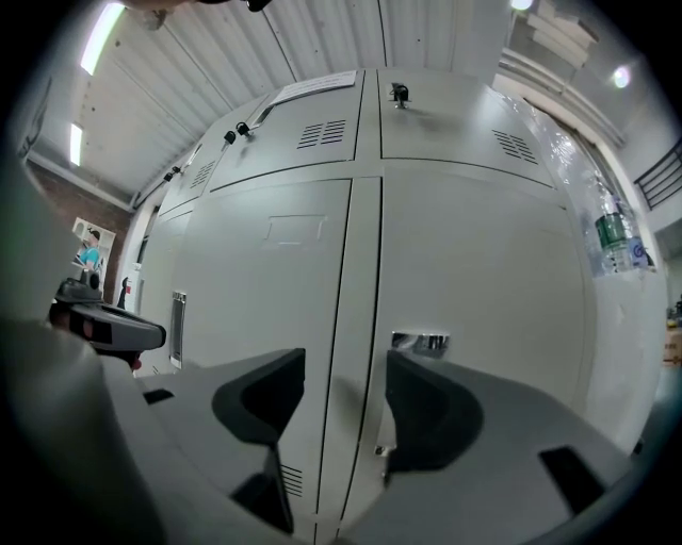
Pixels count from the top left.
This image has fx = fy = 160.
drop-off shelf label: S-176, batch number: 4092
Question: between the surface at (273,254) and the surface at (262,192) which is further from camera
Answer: the surface at (262,192)

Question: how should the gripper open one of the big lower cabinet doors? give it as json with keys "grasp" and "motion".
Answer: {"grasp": "hold the shiny metal handle firmly", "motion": "pull slowly and follow the door as it swings"}

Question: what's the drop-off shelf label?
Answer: it's S-176

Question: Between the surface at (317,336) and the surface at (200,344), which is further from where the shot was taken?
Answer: the surface at (200,344)

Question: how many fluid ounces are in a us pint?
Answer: 16 fluid ounces

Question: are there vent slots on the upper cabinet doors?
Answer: yes, the upper doors have slanted vent slots cut into them.

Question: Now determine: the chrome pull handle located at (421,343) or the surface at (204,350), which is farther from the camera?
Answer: the surface at (204,350)

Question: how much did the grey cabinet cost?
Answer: i can't tell what the cabinet cost from a photo.

